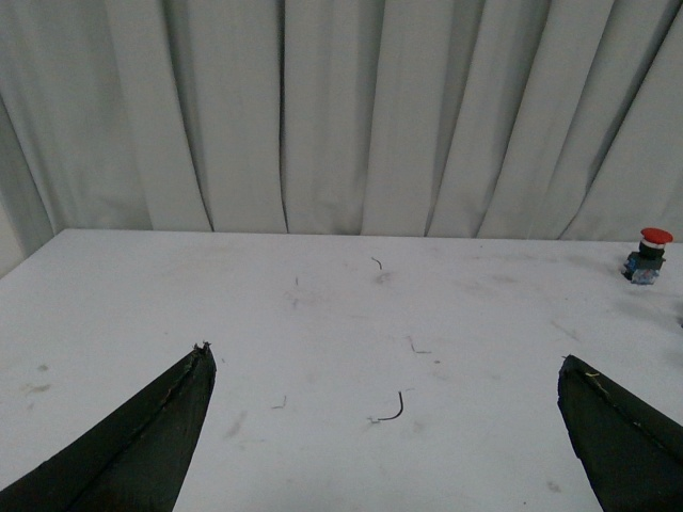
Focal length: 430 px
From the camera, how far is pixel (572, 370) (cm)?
Approx. 9.5 cm

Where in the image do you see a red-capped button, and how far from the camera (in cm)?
(648, 255), 59.2 cm

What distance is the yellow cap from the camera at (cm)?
Not found

